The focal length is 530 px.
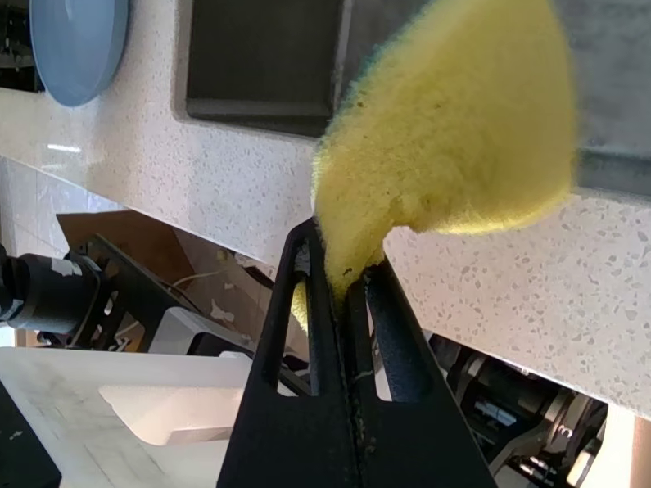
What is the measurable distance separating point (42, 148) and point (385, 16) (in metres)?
0.47

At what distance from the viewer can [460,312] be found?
31.7 cm

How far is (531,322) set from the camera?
292 mm

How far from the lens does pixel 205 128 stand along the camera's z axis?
45.3cm

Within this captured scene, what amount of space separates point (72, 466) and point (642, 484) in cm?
89.4

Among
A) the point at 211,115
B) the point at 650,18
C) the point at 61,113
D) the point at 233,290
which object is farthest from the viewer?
the point at 233,290

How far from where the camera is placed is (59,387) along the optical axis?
0.909 ft

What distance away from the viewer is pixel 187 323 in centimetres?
51.4

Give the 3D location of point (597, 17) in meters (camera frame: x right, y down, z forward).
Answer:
(0.214, -0.180, 0.443)

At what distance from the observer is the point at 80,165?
0.61 m

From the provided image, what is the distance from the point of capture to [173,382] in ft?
1.17

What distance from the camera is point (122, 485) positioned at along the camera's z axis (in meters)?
0.23

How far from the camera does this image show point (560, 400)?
0.97 metres

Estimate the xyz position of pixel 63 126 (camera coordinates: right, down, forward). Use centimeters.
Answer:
(-32.5, -14.6, 63.2)

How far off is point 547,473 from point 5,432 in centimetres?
103.7

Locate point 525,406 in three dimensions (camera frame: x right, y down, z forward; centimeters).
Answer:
(35.3, 29.0, 96.6)

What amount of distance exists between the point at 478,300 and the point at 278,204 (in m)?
0.17

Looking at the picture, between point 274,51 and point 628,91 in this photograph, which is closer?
point 628,91

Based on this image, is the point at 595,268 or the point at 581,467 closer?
the point at 595,268

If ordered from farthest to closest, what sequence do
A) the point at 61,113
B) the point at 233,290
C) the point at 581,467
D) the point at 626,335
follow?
the point at 233,290, the point at 581,467, the point at 61,113, the point at 626,335

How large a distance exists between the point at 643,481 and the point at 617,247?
75.6cm

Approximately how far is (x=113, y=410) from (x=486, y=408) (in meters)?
0.85

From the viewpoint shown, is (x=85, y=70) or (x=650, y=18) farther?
(x=85, y=70)
